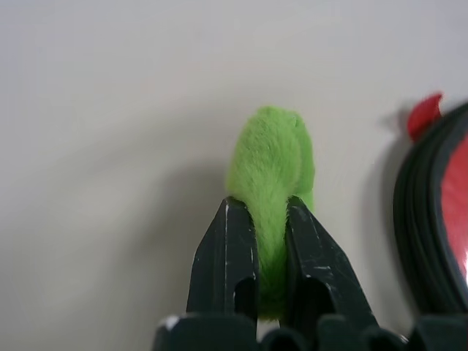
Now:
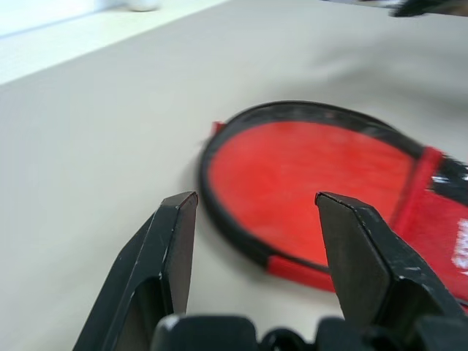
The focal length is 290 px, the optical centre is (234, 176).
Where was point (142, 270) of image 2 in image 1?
on the gripper
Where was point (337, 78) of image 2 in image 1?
out of view
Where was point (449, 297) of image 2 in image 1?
on the gripper
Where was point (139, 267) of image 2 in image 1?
on the gripper
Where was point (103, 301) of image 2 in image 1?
on the gripper
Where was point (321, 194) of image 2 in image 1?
on the gripper
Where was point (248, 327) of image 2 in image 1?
on the gripper
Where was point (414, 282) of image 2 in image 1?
on the gripper
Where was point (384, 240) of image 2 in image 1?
on the gripper
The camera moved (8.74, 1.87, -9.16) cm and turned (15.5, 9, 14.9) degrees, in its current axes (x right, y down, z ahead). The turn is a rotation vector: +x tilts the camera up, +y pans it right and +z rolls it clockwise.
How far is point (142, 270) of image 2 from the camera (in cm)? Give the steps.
Same point in image 1: it moves with the camera, so can't triangulate
Depth ≈ 6.2 cm
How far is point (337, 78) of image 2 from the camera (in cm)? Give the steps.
Same point in image 1: out of view, so can't triangulate
Depth ≈ 36.4 cm
